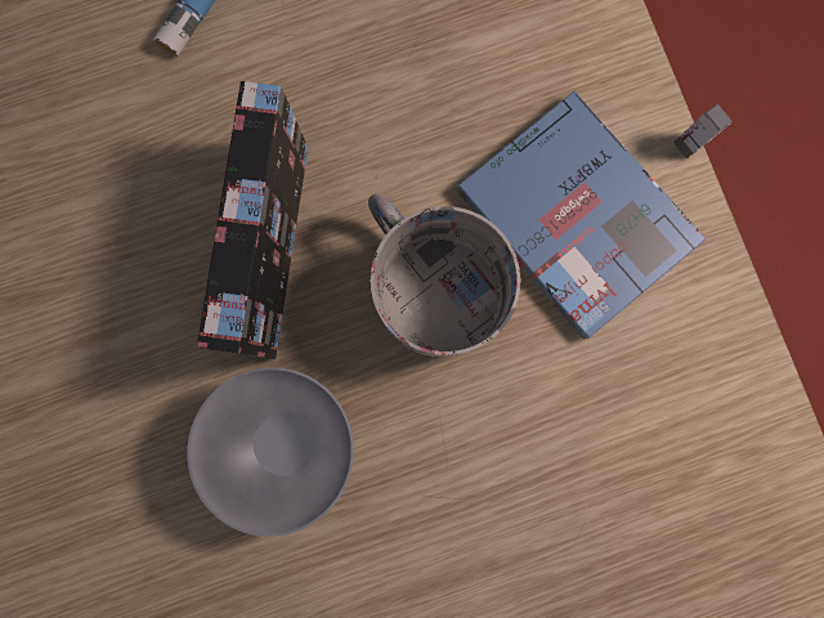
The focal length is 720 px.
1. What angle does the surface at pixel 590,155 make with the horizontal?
0 deg
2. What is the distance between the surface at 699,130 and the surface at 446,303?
19.0 centimeters
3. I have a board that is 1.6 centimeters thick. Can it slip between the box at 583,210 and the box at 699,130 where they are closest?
yes
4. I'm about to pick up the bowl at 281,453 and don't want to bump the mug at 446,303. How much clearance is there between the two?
4.9 centimeters
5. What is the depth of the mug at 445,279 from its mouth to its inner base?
7.2 centimeters
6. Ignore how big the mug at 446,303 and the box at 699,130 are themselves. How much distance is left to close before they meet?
14.6 centimeters
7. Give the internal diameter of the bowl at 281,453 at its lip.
9.2 centimeters
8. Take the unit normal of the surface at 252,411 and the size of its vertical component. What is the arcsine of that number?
44 deg
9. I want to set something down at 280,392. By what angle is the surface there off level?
51 deg
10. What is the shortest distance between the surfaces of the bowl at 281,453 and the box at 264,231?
0.7 centimeters
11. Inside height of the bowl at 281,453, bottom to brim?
4.5 centimeters
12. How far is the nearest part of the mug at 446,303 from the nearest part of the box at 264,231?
4.9 centimeters
